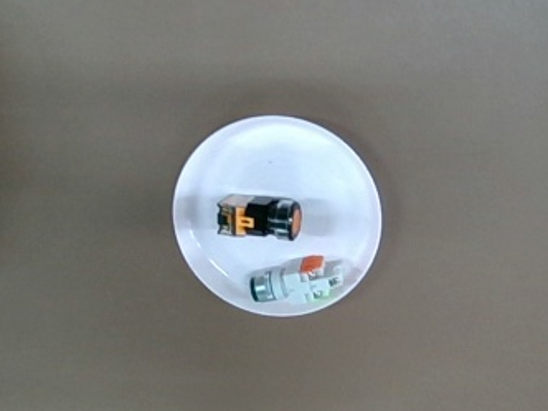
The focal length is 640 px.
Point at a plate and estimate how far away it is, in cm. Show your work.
Position in the image: (261, 155)
Opposite edges: (174, 216), (380, 216)
Size in pixels = 380 − 174 = 206 px
Real size ≈ 18.3 cm
Distance from the camera = focal length × real size / size in pixels = 640 × 18.3 / 206 = 56.9 cm
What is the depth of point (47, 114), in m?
0.563
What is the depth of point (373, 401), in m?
0.626
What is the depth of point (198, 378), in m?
0.626
